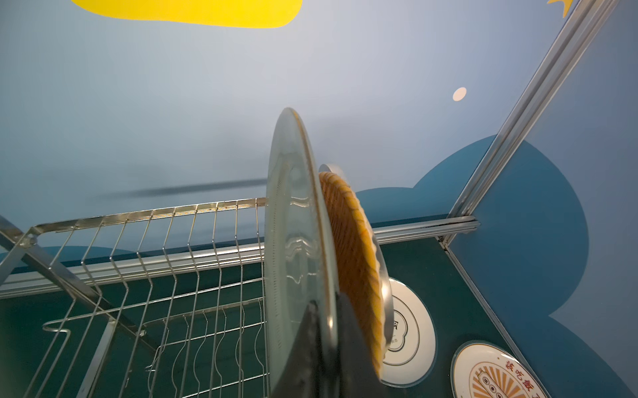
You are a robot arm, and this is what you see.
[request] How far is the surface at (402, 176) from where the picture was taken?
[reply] 529 mm
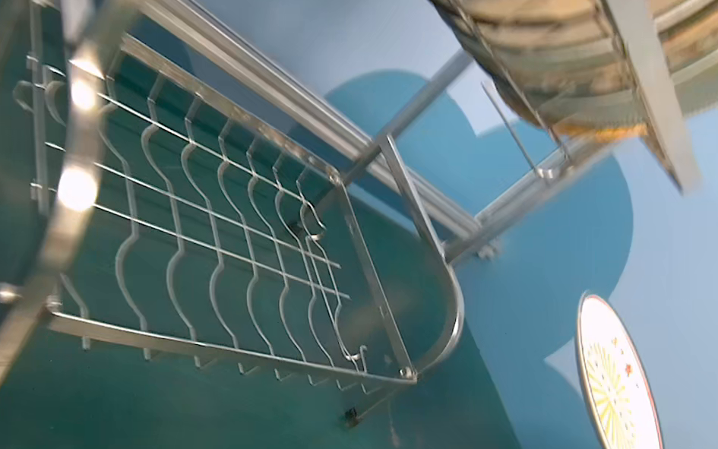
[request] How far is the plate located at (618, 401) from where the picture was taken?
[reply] 412 mm
